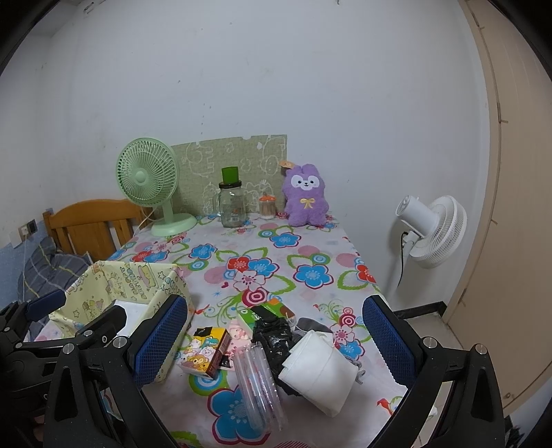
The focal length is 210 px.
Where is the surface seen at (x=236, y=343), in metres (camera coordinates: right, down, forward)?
(-0.053, 0.151, 0.267)

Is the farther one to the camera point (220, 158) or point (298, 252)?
point (220, 158)

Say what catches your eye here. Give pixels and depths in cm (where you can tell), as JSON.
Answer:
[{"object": "white floor fan", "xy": [432, 230], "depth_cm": 59.8}, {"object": "clear pen case", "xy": [259, 386]}, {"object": "black crumpled bag", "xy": [273, 335], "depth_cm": 23.3}, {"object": "cartoon tissue pack", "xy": [205, 349], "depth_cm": 23.2}, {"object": "folded white cloth", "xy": [318, 367], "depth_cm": 19.0}]

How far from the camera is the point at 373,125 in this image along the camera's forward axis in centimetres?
64.9

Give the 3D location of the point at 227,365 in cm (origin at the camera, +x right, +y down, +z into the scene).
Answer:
(-6.1, 17.0, 23.7)

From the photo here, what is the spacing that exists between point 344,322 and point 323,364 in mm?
124

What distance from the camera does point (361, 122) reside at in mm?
648

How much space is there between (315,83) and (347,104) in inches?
5.44

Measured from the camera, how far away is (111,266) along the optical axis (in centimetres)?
29.9

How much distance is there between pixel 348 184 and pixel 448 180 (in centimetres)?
53.9

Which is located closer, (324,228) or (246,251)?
(246,251)

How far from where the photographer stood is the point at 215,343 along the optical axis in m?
0.241

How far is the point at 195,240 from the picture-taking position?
594mm

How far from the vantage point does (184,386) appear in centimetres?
20.4

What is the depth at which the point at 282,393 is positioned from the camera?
204 millimetres

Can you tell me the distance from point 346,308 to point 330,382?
163 millimetres

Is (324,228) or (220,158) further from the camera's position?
(220,158)

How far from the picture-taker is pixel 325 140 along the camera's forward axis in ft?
2.242
